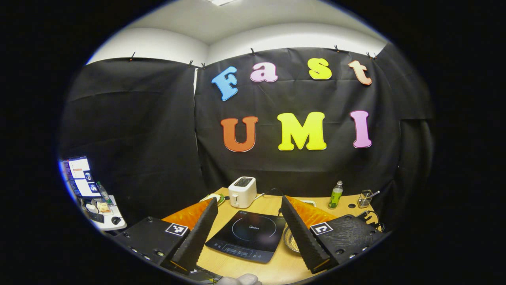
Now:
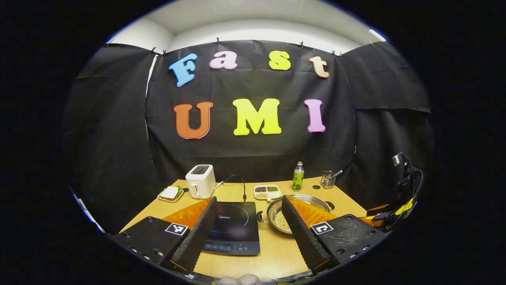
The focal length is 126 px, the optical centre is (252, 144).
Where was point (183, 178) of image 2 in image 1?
[226, 188]
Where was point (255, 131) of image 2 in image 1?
[300, 147]
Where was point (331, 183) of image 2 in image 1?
[366, 203]
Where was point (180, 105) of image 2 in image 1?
[227, 119]
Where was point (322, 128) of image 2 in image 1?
[368, 143]
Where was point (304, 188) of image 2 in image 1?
[340, 206]
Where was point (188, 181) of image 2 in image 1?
[230, 192]
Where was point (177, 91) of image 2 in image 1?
[222, 105]
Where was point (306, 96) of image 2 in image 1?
[351, 108]
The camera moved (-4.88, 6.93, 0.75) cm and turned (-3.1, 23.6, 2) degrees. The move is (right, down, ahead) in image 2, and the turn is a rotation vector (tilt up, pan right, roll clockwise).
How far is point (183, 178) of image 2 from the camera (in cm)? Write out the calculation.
Same point in image 1: (226, 188)
Lens distortion: too large to triangulate
Estimated depth ≈ 86.9 cm
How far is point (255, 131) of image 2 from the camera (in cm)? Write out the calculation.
Same point in image 1: (300, 147)
Lens distortion: small
With the camera's turn undone = (300, 147) rotated by (3.1, -23.6, -2) degrees = (246, 139)
Disparity in x = 246 - 255 = -9 px, too small to triangulate
Estimated depth ≈ 87.9 cm
